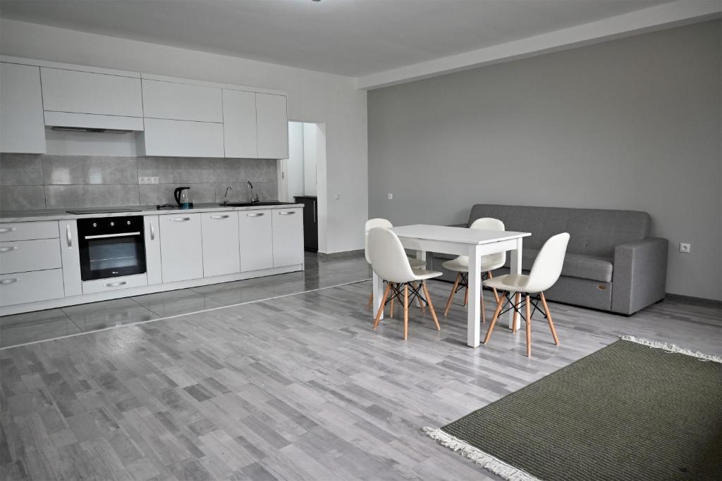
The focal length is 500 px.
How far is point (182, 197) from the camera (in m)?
5.895
